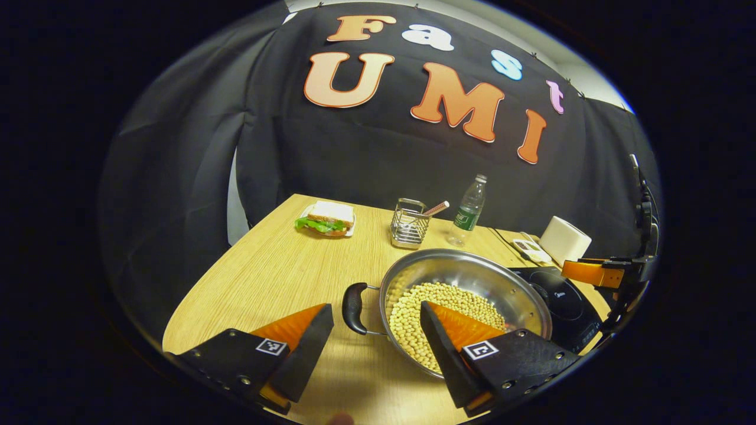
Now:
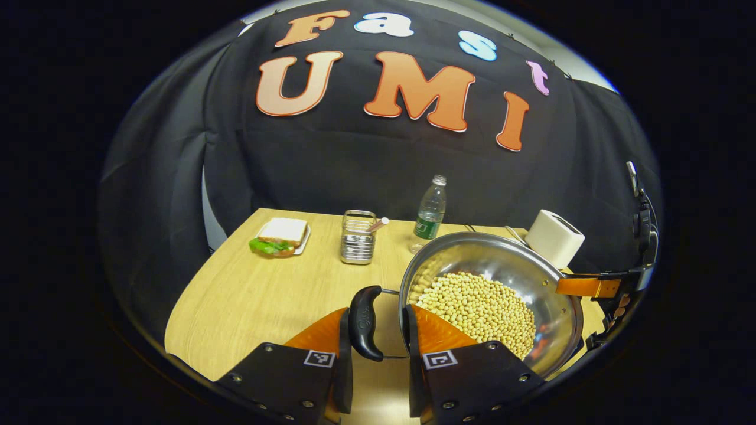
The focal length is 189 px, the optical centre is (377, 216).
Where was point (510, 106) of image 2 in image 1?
[530, 122]
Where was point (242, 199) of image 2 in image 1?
[269, 187]
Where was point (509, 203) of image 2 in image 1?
[523, 210]
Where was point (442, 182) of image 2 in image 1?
[483, 179]
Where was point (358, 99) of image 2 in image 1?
[405, 102]
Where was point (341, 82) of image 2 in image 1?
[391, 85]
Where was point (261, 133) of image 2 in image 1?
[304, 121]
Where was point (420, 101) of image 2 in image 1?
[459, 111]
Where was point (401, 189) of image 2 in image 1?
[433, 189]
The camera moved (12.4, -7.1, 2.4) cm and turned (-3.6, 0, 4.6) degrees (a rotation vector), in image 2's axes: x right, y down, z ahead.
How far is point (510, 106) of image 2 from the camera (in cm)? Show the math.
In image 1: (530, 122)
Lens distortion: too large to triangulate
Depth by eye ≈ 47.3 cm
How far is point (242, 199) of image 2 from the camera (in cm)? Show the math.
In image 1: (269, 187)
Lens distortion: too large to triangulate
Depth by eye ≈ 65.2 cm
